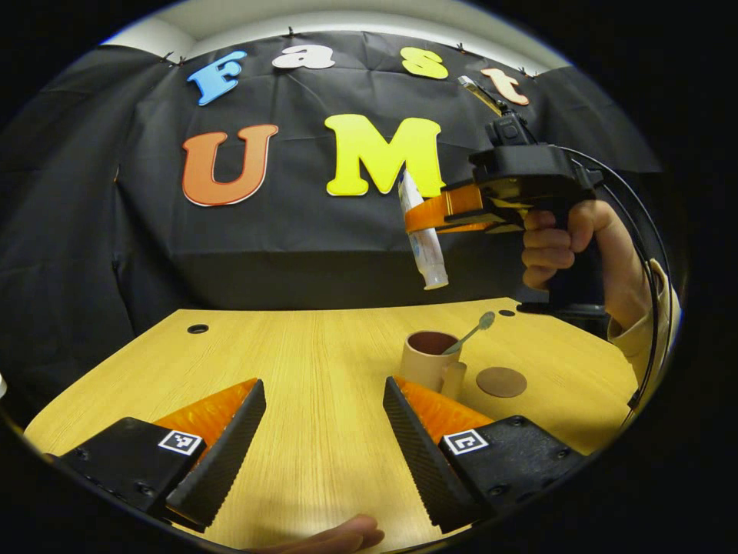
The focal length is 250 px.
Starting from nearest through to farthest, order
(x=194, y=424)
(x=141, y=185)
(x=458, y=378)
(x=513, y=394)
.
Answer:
1. (x=194, y=424)
2. (x=458, y=378)
3. (x=513, y=394)
4. (x=141, y=185)

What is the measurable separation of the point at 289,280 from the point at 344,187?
317mm

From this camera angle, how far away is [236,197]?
55.5 cm

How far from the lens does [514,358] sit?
38.1cm

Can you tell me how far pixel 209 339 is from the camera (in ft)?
1.33

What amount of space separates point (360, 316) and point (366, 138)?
0.55 m

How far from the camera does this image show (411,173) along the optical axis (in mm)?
621

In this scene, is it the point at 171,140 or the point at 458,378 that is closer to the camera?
the point at 458,378

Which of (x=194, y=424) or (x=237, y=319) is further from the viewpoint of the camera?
(x=237, y=319)

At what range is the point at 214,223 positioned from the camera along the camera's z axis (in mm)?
544

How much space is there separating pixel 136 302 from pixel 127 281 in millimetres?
81

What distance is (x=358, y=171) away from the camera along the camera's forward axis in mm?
609

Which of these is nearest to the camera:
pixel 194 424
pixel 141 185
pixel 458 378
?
pixel 194 424

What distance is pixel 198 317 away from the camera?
0.52m

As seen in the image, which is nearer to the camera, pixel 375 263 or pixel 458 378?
pixel 458 378

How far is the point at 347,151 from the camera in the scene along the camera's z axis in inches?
23.38

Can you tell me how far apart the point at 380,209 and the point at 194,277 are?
1.807ft

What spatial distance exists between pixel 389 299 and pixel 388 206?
0.948ft

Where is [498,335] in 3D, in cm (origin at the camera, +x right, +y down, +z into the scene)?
(29.8, 14.5, 48.9)

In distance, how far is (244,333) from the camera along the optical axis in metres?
0.46

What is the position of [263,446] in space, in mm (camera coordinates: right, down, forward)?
(-100, 201, 180)

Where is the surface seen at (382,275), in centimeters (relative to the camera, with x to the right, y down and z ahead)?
(3.7, -0.4, 66.2)

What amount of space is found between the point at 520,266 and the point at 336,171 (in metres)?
0.67
